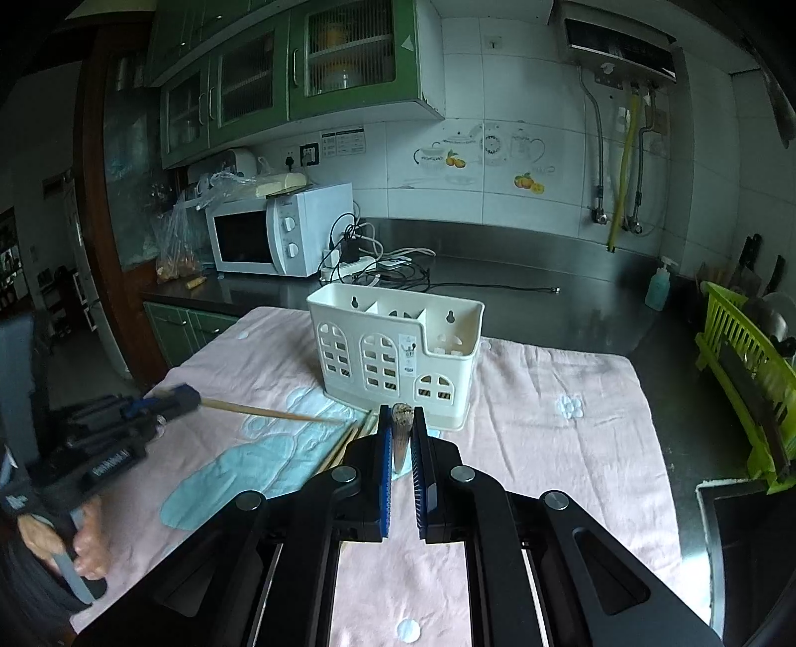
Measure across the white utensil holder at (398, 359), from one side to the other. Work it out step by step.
True size: about 14.0 cm
Opposite edges: (380, 404), (398, 290)
Apparent size = sqrt((398 - 380)^2 + (404 - 290)^2) = 115 px
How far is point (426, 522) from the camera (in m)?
0.06
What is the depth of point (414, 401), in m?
0.35
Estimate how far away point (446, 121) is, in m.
0.80
